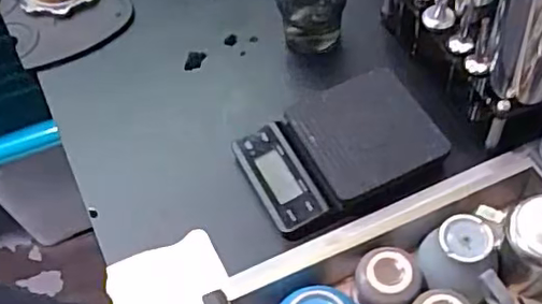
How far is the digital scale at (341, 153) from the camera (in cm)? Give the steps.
Opposite edges: (259, 200), (420, 105)
True span ≈ 19.6 cm
Apparent span = √((420 - 259)² + (200 - 105)²) = 187 px
Focal length ≈ 620 px
Distance from the camera = focal length × true span / apparent span = 620 × 19.6 / 187 = 65.0 cm
